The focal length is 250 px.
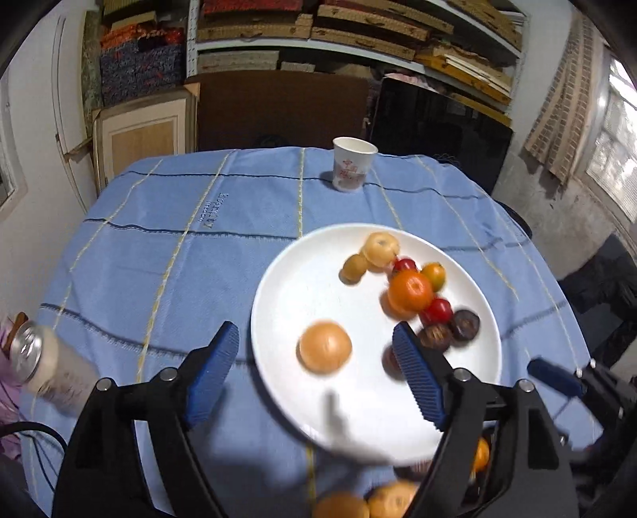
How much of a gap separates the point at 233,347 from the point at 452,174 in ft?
2.16

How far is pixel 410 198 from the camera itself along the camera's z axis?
43.1 centimetres

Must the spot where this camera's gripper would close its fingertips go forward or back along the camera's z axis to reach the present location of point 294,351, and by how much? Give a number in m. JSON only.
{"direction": "forward", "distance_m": 0.070}

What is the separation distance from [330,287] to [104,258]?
298 millimetres

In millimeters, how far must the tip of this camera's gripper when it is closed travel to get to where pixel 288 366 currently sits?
76

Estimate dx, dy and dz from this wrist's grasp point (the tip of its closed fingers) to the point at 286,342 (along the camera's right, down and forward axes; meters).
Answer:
(-0.024, 0.033, 0.071)

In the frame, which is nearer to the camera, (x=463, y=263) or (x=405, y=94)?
(x=463, y=263)

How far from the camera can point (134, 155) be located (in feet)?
2.94

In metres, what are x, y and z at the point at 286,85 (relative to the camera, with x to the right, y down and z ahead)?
(-0.131, -0.827, 0.924)

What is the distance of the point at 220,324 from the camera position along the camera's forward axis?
0.721 ft

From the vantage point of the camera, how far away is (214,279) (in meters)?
0.25

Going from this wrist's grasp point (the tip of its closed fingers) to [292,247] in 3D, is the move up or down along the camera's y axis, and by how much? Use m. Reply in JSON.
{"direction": "up", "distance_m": 0.050}

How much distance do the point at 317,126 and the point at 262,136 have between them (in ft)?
0.90

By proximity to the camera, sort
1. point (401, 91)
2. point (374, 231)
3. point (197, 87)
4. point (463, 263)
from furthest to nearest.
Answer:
point (401, 91)
point (197, 87)
point (463, 263)
point (374, 231)

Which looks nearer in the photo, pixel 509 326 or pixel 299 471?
pixel 299 471

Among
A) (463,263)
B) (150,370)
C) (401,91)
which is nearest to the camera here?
(150,370)

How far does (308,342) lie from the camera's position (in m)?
0.19

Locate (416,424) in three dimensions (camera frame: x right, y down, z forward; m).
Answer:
(0.088, 0.140, 0.165)

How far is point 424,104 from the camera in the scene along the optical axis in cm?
95.2

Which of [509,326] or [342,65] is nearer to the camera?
[509,326]

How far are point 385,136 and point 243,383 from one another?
1.23 metres

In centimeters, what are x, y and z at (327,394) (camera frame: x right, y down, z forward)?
(1.1, 10.8, 18.0)

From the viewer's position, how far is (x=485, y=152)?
115.3cm

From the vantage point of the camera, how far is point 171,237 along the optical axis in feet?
0.94

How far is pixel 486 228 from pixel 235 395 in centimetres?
49.9

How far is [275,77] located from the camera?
0.89 meters

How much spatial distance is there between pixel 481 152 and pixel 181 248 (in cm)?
163.9
